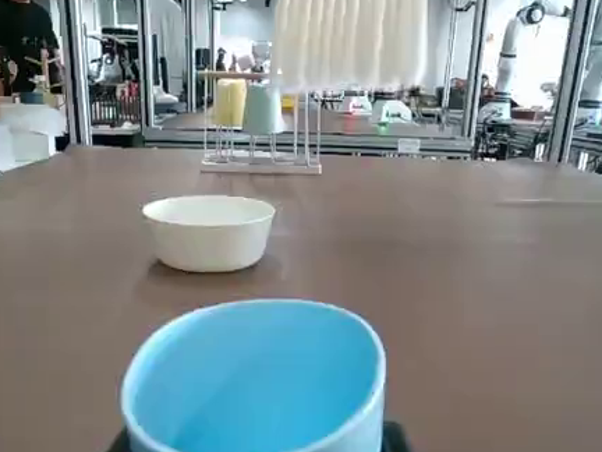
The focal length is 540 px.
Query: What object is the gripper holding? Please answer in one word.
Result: Cup
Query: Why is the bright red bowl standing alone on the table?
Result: The bowl on the table is white or cream, not bright red.
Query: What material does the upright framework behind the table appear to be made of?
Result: Silver-coloured metal
Query: Compute the depth of the cup at 255,433 in camera coordinates. Report lengths in cm.
Result: 17cm
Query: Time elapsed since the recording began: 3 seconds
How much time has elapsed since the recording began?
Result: 3 seconds
